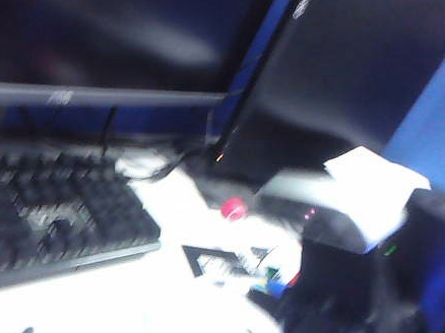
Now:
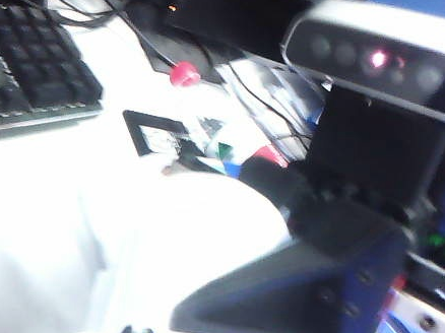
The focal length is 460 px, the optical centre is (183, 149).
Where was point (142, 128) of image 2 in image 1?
[198, 257]
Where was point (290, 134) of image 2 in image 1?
hidden
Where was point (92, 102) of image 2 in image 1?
[152, 239]
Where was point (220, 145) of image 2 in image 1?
[267, 269]
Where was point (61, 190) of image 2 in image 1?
[128, 313]
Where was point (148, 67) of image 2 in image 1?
[204, 206]
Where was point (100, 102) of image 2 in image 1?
[158, 239]
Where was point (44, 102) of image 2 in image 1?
[113, 241]
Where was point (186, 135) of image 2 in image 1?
[236, 262]
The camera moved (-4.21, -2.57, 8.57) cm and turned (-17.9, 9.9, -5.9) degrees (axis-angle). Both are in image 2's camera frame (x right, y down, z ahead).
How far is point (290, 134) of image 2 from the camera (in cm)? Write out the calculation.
In image 1: hidden, so can't triangulate
Depth ≈ 60.0 cm
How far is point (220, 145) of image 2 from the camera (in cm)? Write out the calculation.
In image 1: (267, 269)
Lens distortion: small
Without the rotation = (267, 269) rotated by (17.9, -9.9, 5.9) degrees = (180, 125)
Shift in x = 180 - 220 = -40 px
Pixels from centre = 180 - 183 = -3 px
Depth = (focal length · move right - pixels from centre · move ahead) / shift = (460 · (-4.21) - (-3) · 8.57) / (-40) = (-1936.6 - (-25.71)) / (-40) = -1910.89 / (-40) = 47.8 cm
